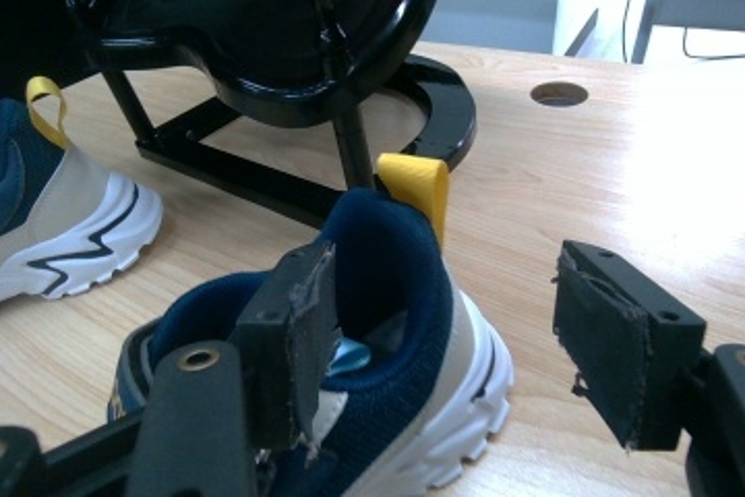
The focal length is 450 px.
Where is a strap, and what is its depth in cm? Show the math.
Location: (44, 88)
Opposite edges: (44, 77), (47, 139)
Size in the image = √((47 − 44)² + (139 − 77)²) = 62 px
True size ≈ 3.3 cm
Depth = focal length × true size / size in the image = 450 × 3.3 / 62 = 24.0 cm
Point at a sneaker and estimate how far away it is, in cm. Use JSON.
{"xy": [65, 220], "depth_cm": 25.9}
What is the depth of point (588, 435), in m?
0.186
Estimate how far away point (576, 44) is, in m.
1.881
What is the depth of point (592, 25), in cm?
202.1
